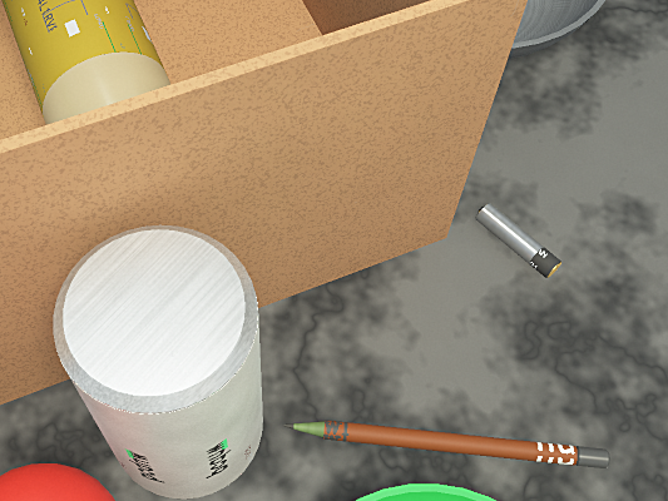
The battery at column 518, row 239 is more remote from the camera than the can at column 166, row 356 by 15.7 centimetres.
In this photo, of the spot at pixel column 460, row 217 and the pen at column 456, row 444, the more distant one is the spot at pixel column 460, row 217.
From the lens, the spot at pixel column 406, row 299 is about 42.3 centimetres away.
From the look of it, the spot at pixel column 213, row 172 is 30.4 centimetres from the camera.
The spot at pixel column 562, row 77 is at a depth of 49.1 centimetres.
